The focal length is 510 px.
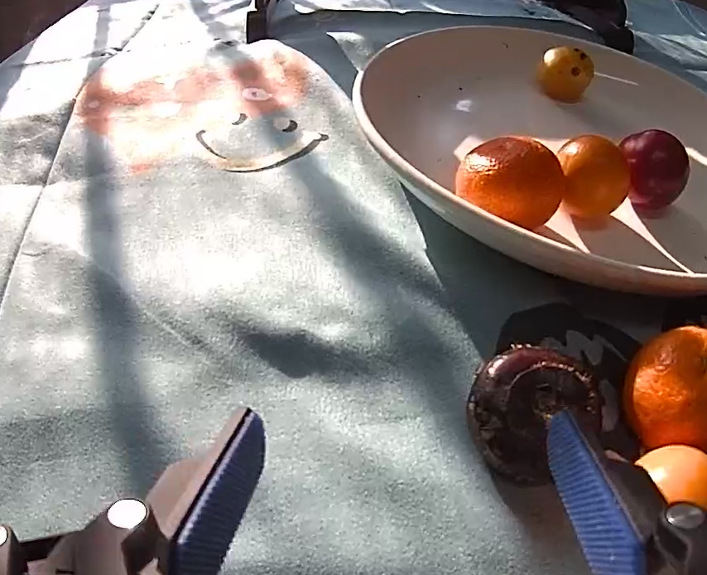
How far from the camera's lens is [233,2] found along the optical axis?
463 millimetres

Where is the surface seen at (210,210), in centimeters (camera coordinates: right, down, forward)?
(-6.6, -3.5, 22.5)

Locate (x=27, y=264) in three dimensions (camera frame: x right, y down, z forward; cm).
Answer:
(-14.9, -1.0, 19.7)

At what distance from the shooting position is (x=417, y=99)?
0.934 feet

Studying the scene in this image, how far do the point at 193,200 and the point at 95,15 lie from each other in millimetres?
389

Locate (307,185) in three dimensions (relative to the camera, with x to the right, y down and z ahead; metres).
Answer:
(-0.022, -0.049, 0.239)

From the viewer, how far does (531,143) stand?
7.44 inches

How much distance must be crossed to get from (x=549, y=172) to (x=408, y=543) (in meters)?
0.144

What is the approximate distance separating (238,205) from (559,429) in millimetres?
172

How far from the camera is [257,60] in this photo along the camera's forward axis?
0.334m

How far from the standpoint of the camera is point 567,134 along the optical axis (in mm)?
271

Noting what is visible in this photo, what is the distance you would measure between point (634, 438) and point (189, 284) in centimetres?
17.4

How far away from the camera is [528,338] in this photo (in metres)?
0.172

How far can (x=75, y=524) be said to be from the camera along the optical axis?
0.130 metres

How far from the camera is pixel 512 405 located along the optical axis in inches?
5.58

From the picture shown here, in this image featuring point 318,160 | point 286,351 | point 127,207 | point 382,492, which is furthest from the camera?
point 318,160

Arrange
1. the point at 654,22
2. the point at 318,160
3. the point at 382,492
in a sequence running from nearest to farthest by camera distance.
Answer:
the point at 382,492, the point at 318,160, the point at 654,22

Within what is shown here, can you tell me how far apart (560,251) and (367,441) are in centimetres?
8.9

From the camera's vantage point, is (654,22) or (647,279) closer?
(647,279)

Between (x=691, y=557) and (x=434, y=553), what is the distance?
0.085 meters

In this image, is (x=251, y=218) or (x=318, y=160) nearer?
(x=251, y=218)

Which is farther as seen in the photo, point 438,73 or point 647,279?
point 438,73

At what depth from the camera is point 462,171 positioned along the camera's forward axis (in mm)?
198
